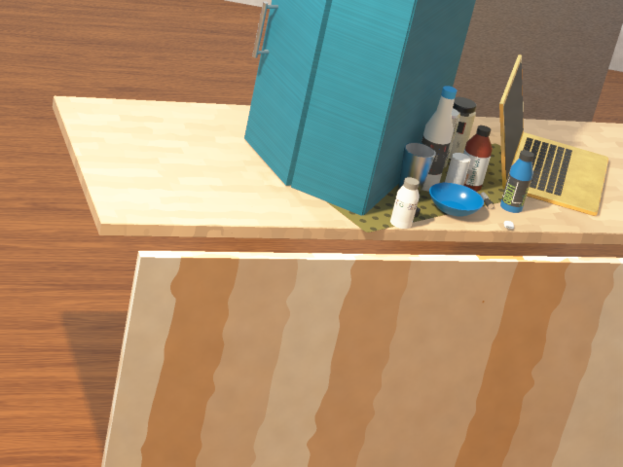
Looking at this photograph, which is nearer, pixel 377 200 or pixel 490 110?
pixel 377 200

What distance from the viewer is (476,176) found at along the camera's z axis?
3485 millimetres

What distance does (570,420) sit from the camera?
3268mm

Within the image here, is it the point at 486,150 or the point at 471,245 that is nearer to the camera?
the point at 486,150

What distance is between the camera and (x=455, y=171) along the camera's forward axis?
3443 millimetres

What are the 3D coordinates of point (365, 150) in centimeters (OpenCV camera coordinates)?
(10.9, -16.8, 324.0)

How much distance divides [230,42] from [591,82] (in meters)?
1.655

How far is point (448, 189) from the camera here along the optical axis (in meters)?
3.440

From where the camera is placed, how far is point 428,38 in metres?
3.251

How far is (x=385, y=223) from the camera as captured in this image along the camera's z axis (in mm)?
3295

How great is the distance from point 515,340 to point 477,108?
7.094 ft

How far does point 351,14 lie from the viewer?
10.300ft

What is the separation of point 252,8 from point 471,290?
3.864 metres

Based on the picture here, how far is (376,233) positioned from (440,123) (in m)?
0.298

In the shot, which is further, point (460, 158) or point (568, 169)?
point (568, 169)

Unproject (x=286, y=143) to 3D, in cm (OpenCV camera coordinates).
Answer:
(-5.2, -18.7, 332.8)

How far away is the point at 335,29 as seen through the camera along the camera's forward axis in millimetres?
3167
